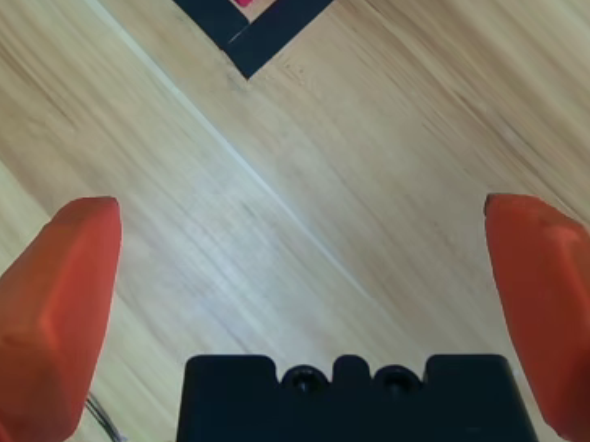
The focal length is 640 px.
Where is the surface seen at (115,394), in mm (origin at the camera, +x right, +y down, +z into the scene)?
(-88, 85, 316)

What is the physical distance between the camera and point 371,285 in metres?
0.305

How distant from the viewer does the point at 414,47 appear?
30.1 centimetres

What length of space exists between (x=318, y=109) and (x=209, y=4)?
76 mm

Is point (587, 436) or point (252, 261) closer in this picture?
point (587, 436)

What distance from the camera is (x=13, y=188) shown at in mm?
317

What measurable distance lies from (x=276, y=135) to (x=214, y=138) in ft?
0.099

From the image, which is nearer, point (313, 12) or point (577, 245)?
point (577, 245)

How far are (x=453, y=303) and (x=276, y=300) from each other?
0.083 metres

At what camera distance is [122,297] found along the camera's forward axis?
314 millimetres

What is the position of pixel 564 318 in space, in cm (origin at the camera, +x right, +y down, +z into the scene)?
(4.6, 1.7, 11.1)

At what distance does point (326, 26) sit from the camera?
0.996 feet

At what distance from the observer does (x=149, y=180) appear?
31.2 centimetres

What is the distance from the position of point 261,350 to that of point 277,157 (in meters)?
0.093

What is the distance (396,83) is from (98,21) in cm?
15.2

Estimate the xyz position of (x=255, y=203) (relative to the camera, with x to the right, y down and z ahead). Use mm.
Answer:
(-19, -9, 308)

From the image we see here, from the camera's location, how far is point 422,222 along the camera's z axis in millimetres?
303

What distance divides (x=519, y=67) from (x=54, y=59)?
0.750 feet

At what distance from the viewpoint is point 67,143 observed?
1.032ft

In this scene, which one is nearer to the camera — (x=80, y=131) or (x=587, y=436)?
(x=587, y=436)

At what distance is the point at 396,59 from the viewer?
0.302 m
